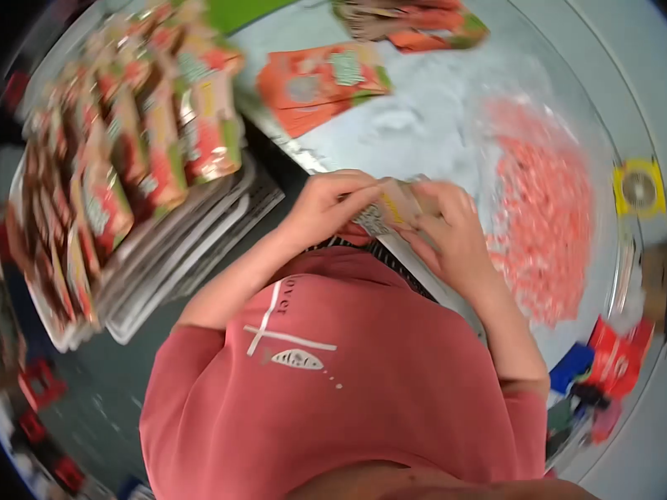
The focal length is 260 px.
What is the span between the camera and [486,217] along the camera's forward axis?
487mm

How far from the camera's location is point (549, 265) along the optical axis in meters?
0.452

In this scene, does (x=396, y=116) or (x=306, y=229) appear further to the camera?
(x=396, y=116)

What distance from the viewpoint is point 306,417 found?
158mm

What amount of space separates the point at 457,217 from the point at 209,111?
0.324 metres

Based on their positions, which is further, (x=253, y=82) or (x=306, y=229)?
(x=253, y=82)

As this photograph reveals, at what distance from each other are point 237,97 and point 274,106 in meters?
0.088

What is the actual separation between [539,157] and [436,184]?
16.09 inches

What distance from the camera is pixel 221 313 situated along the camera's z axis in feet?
0.962

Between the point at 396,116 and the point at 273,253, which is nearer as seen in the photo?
the point at 273,253

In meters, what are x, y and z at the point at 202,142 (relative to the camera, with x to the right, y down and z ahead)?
(-0.163, -0.133, 0.266)

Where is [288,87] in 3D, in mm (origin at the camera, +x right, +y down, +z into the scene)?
(-94, -323, 431)

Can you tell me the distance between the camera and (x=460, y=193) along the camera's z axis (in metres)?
0.258

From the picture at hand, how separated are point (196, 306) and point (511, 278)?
60.8 cm

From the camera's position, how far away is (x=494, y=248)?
489mm

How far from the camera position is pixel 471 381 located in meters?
0.203

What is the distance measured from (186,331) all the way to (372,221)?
11.39 inches

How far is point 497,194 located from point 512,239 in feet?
0.356

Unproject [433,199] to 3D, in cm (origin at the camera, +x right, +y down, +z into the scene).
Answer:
(10.8, -5.6, 26.2)

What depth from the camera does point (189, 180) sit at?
10.86 inches

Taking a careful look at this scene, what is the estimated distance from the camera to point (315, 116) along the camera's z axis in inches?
17.51
